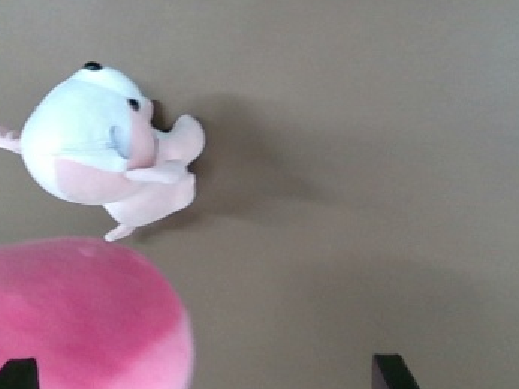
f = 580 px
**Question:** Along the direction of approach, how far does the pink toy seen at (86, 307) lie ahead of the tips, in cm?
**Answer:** Around 10.2 cm

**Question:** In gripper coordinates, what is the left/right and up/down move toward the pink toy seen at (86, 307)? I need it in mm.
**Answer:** Left: 61 mm; down: 22 mm

